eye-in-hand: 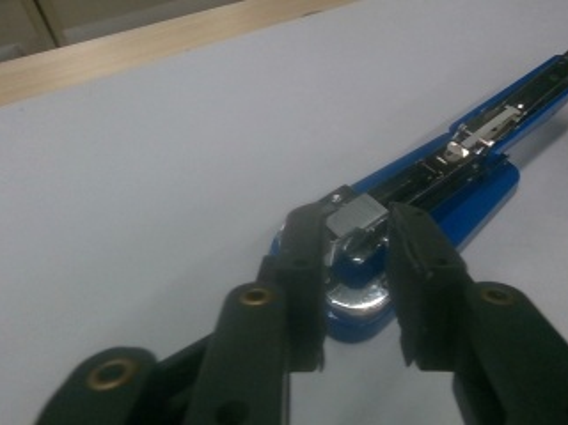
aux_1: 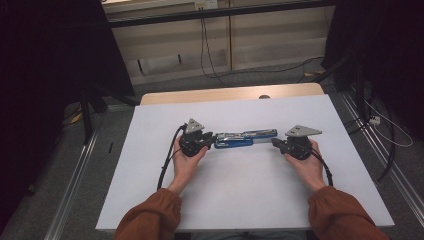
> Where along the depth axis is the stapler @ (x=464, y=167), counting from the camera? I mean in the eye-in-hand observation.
0.165 m.
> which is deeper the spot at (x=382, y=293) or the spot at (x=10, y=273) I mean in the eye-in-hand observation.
The spot at (x=10, y=273).
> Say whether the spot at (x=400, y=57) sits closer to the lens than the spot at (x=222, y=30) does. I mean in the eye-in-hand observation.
Yes.
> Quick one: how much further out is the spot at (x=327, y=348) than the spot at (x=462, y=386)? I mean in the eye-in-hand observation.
0.074 m.
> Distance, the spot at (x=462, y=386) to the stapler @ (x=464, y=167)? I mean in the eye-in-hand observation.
0.120 m.
